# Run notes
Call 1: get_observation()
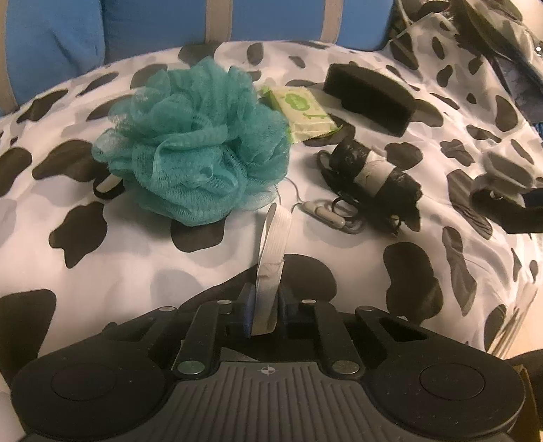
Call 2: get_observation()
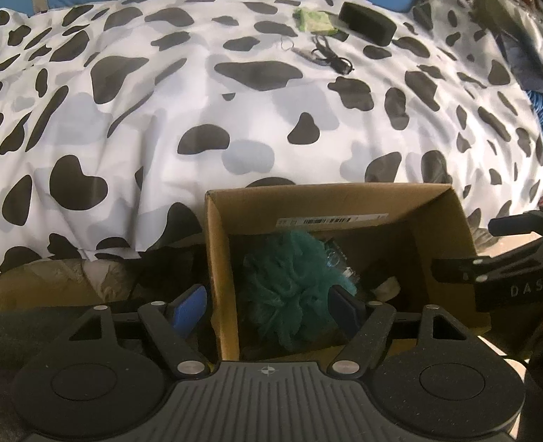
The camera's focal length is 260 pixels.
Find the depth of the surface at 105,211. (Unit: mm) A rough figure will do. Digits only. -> 228
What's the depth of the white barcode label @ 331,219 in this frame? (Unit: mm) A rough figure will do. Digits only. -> 268
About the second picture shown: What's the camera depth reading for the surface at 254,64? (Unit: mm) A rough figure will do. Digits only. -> 292
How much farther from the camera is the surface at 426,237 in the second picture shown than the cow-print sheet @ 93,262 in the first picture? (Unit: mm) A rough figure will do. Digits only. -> 128
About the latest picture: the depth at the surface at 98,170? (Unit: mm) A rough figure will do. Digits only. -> 208
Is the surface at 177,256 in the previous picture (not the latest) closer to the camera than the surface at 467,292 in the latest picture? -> Yes
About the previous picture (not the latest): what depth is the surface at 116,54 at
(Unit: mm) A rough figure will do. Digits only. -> 321
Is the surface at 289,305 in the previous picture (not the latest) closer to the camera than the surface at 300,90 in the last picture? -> Yes
